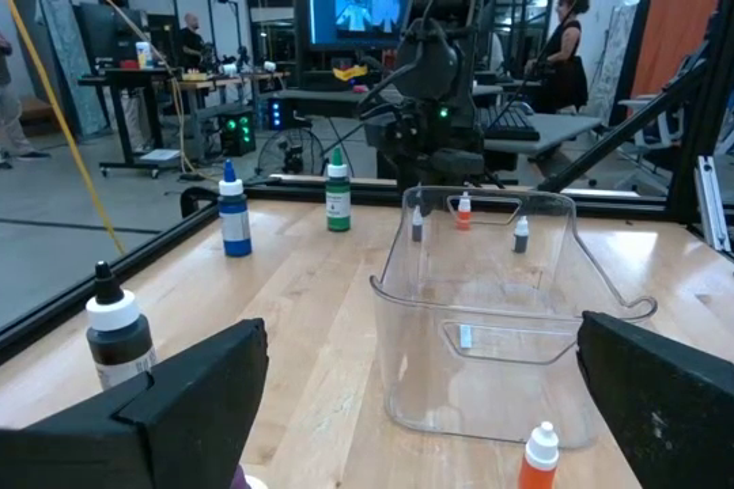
(1) Say whether the orange bottle near [543, 446] is left of the gripper.
Solution: no
(2) Do we move right or left to line up with the container near [473, 364]?
Solution: right
(3) Is moving up or moving down in the wrist cam view what aims the gripper at the orange bottle near [543, 446]?
Solution: down
